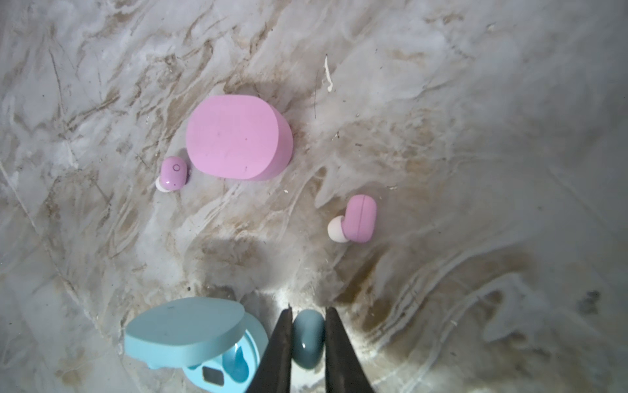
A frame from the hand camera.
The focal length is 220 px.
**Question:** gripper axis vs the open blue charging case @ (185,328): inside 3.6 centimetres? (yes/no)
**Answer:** No.

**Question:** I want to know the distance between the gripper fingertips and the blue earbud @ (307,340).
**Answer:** Close to 0.010 metres.

